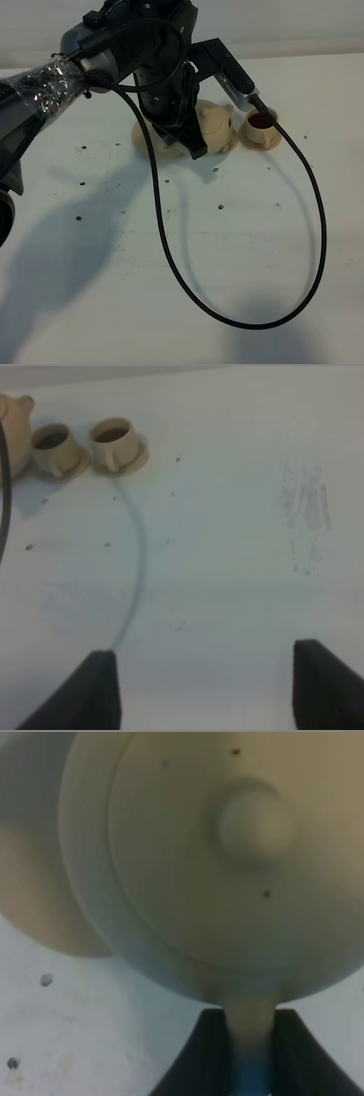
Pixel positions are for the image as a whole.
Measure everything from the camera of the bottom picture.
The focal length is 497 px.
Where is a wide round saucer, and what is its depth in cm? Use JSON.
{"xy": [21, 866], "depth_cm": 24.3}
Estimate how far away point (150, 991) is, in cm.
25.2
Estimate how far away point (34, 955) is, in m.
0.258
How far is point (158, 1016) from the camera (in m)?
0.255
